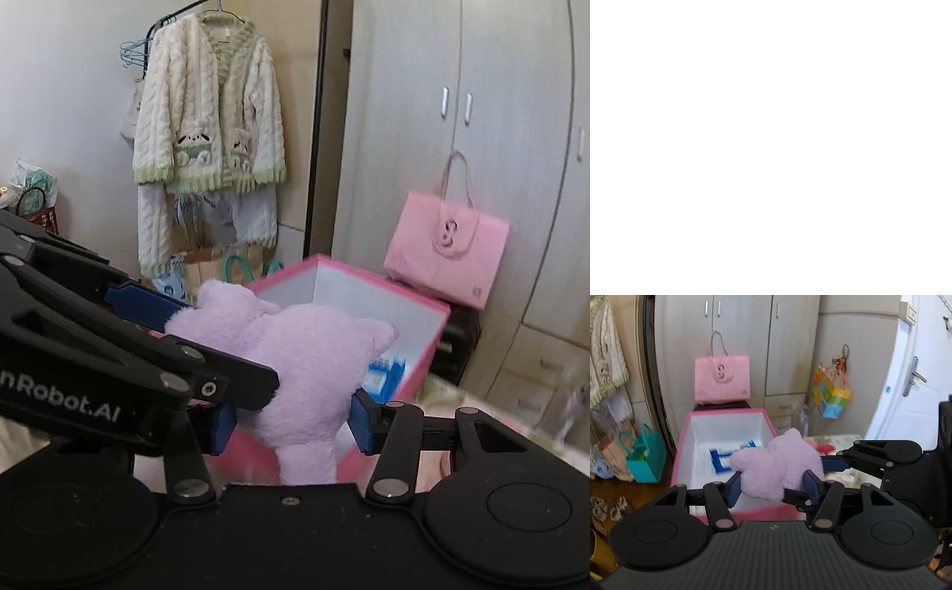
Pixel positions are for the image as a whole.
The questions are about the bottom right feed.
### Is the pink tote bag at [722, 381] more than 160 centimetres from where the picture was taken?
No

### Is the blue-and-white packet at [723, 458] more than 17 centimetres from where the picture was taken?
Yes

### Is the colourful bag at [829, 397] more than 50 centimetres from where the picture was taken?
Yes

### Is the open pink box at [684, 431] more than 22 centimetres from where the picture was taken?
Yes

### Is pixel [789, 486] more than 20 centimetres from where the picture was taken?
No

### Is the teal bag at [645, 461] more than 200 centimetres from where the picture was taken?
No

